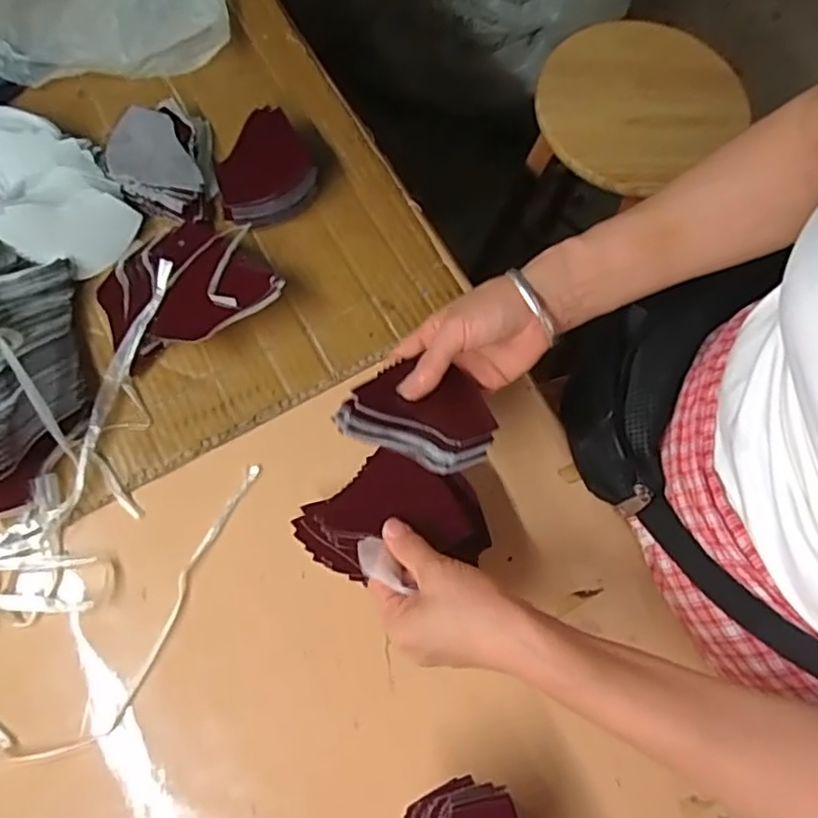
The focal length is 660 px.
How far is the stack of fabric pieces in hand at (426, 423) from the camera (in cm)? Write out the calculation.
Edge pixels: (351, 390), (487, 449)
Actual span ~ 10.3 cm
Span in the image = sqrt((487 - 351)**2 + (449 - 390)**2) = 148 px
Depth = focal length * actual span / span in the image = 660 * 10.3 / 148 = 45.9 cm
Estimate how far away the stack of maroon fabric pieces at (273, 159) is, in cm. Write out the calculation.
Edge pixels: (267, 106), (266, 223)
Actual span ~ 10.4 cm
Span in the image = sqrt((267 - 266)**2 + (223 - 106)**2) = 117 px
Depth = focal length * actual span / span in the image = 660 * 10.4 / 117 = 58.7 cm
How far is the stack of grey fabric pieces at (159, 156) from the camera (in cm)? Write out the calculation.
Edge pixels: (104, 167), (212, 167)
Actual span ~ 9.7 cm
Span in the image = 212 - 104 = 108 px
Depth = focal length * actual span / span in the image = 660 * 9.7 / 108 = 59.3 cm
